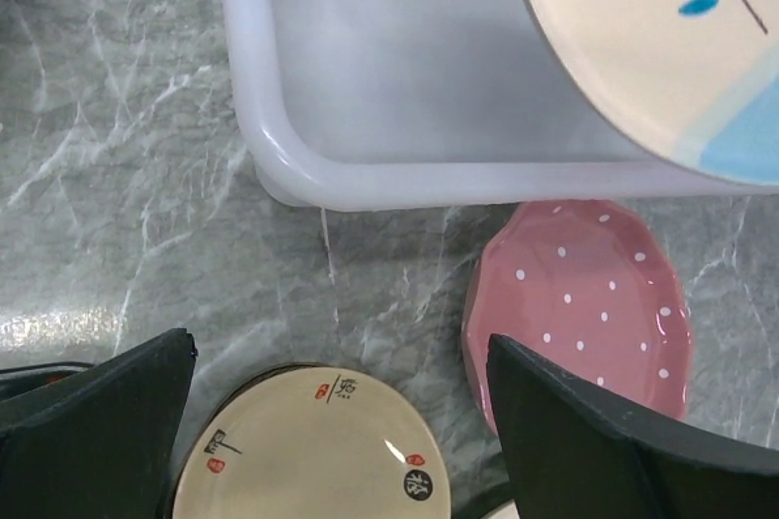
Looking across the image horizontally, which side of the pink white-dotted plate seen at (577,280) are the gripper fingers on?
left
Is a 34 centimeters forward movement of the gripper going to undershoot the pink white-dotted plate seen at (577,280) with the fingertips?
No.
